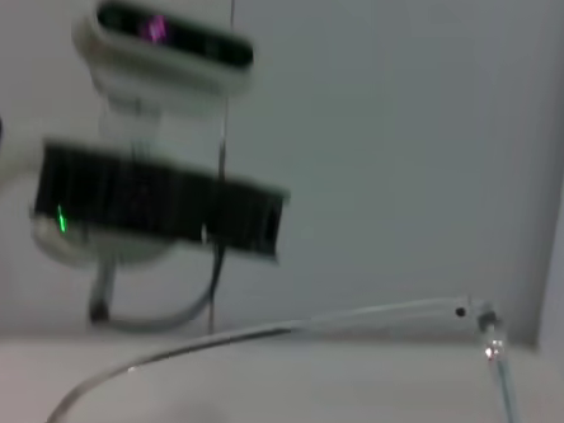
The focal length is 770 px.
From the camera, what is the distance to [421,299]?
92.8cm

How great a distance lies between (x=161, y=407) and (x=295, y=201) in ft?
0.863

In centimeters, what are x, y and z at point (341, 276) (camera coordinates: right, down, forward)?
(6.9, 7.6, 90.2)

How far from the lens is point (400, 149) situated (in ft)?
2.849

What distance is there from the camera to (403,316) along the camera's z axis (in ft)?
3.086

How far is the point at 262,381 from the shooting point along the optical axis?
0.813m

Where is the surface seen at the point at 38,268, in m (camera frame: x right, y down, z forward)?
(-0.263, 0.061, 0.856)

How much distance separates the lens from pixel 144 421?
72.4 cm

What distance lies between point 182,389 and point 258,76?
1.085 ft

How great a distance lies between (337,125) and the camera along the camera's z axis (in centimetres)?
84.7

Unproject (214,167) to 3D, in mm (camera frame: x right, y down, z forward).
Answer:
(-74, -48, 836)

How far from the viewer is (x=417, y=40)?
83.2 cm

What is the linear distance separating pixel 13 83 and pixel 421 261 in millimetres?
488

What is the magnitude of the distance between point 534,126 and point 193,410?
49.4 centimetres

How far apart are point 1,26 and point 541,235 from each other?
64.7cm

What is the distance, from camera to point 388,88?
2.767 ft

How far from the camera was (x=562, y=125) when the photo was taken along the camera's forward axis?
892mm

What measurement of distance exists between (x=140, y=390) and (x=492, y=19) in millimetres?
540
